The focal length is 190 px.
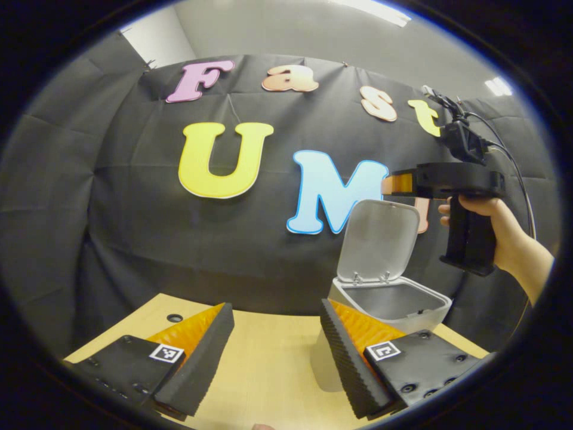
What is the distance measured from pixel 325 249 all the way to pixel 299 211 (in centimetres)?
18.8

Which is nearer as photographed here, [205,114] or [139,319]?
[139,319]

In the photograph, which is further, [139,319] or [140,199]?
[140,199]

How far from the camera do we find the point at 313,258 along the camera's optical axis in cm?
68.3

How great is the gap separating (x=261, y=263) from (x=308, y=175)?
15.70 inches

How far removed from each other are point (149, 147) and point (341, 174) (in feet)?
2.658

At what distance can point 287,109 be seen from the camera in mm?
669

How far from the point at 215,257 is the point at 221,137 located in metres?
0.524

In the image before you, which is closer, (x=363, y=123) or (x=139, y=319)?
(x=139, y=319)

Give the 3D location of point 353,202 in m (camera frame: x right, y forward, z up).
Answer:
(0.251, 0.682, 0.055)

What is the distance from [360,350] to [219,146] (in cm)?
75.1

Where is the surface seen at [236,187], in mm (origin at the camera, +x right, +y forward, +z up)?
(-179, 657, 114)

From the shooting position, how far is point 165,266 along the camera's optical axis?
0.640m

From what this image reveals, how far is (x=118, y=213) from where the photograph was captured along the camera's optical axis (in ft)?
2.009

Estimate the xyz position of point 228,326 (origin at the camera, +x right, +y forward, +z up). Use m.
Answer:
(-0.042, 0.114, -0.094)

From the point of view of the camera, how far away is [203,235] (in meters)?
0.650

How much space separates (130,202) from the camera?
2.026 feet

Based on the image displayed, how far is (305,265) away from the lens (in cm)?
68.2

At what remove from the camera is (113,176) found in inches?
23.70

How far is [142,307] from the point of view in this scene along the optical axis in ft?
1.599

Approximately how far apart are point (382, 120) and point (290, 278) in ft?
2.875
